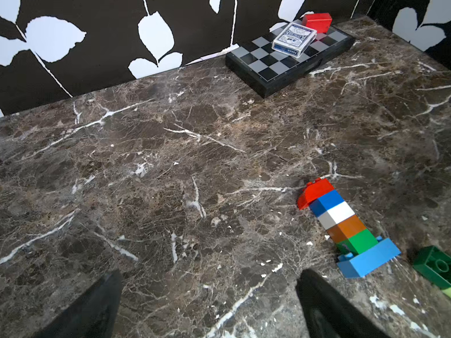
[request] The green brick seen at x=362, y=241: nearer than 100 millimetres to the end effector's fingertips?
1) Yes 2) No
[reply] 2
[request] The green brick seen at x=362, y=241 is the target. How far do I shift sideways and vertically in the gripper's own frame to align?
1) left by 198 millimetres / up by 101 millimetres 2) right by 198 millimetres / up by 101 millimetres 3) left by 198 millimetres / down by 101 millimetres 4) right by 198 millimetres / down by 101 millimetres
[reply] 4
